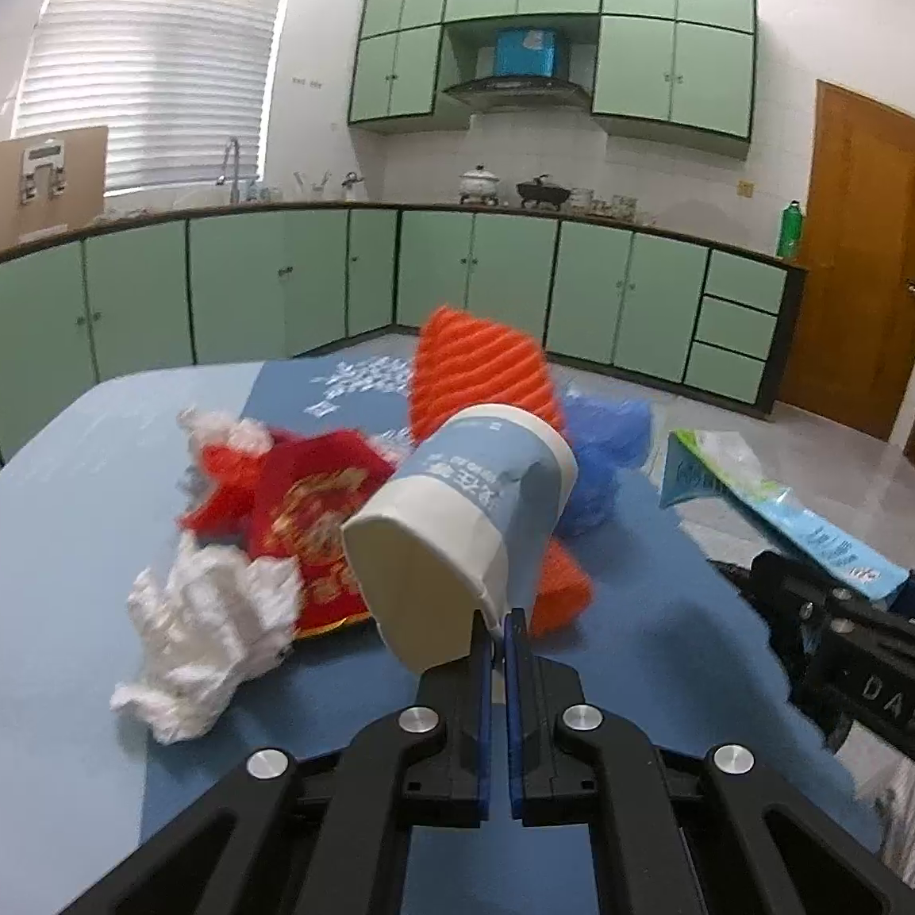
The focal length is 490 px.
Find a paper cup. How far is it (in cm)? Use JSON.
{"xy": [461, 529], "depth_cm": 10.8}
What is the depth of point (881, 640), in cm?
8.9
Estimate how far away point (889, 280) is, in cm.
181.5
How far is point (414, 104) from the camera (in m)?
2.040
